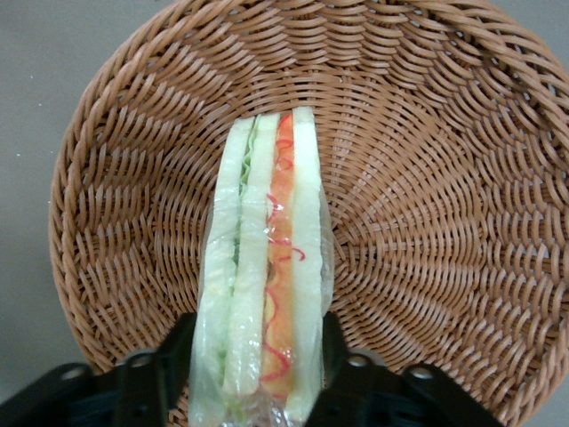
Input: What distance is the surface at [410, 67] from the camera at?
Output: 18.4 cm
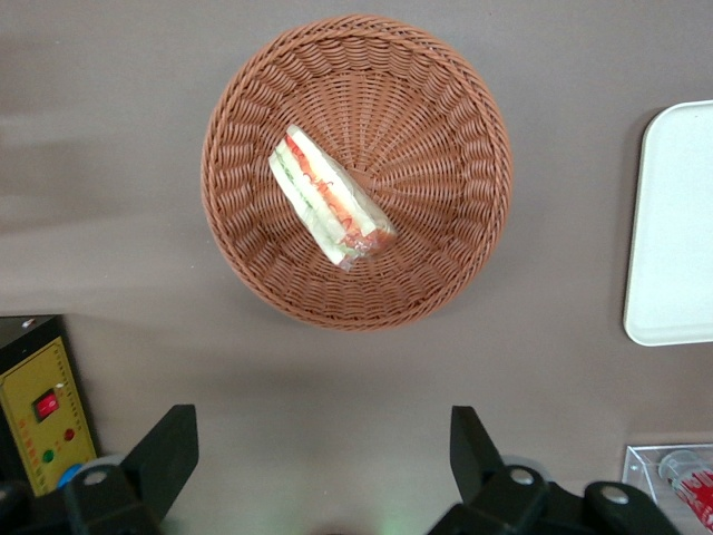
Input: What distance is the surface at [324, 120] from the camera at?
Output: 42.8 cm
